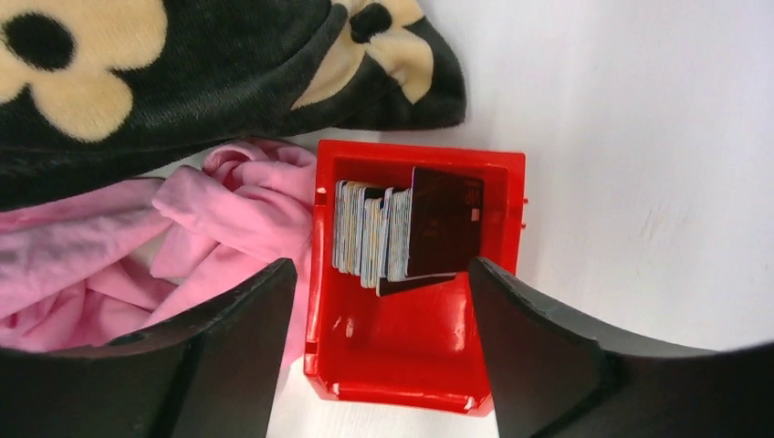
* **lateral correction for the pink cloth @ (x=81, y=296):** 23.0cm left
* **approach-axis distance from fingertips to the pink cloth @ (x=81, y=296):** 6.2cm
